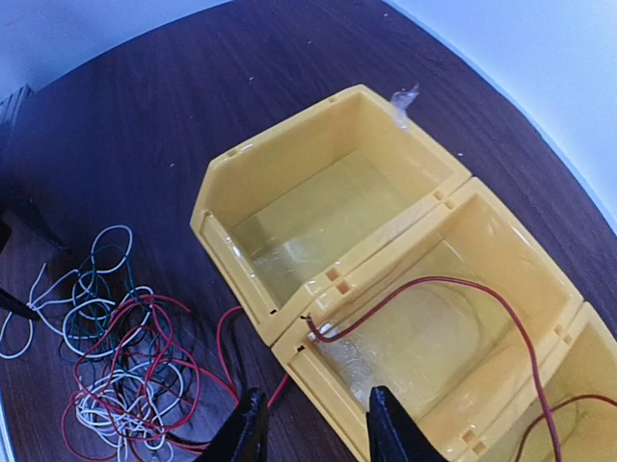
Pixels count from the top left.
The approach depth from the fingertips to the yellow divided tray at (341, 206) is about 21 centimetres.
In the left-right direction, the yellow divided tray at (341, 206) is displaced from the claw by 2 centimetres to the right.
